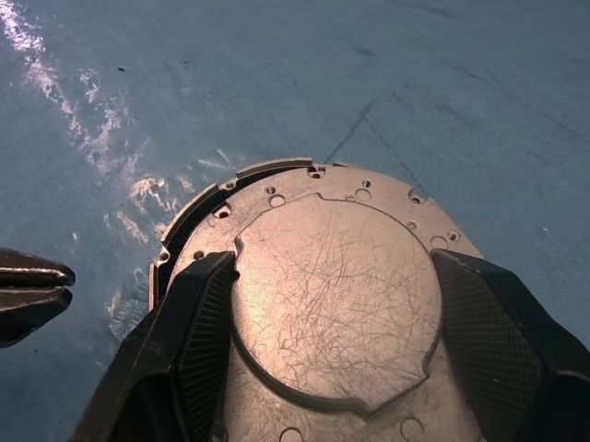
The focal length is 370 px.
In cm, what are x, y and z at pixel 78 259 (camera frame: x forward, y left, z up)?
(15.6, 9.2, -1.6)

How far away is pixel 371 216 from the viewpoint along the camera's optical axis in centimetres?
10.7

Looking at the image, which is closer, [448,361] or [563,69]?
[448,361]

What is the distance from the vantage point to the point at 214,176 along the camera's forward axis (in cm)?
18.0

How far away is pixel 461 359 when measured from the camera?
0.08 m

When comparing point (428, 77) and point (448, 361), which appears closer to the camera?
point (448, 361)

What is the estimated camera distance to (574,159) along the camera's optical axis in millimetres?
184

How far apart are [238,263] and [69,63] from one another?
0.689 feet

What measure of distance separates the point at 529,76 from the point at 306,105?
137 millimetres

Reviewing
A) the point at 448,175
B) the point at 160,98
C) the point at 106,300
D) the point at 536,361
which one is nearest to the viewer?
the point at 536,361

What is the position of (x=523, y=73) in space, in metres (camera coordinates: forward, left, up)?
(0.219, -0.140, 0.090)

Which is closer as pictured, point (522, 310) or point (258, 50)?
point (522, 310)

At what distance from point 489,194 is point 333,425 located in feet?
0.46

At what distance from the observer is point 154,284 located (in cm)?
13.8

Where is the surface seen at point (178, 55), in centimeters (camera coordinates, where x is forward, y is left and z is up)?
(23.0, 7.2, 10.6)

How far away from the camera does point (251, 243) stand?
10.3 centimetres

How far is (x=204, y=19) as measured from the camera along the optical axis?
0.25 metres

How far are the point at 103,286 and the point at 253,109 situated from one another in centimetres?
11.9

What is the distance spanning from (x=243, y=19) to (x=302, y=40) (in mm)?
48

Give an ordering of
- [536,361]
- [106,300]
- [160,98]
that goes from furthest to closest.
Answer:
[160,98], [106,300], [536,361]

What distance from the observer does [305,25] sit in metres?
0.25

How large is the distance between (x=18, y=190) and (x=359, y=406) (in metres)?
0.18

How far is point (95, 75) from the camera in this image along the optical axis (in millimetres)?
221
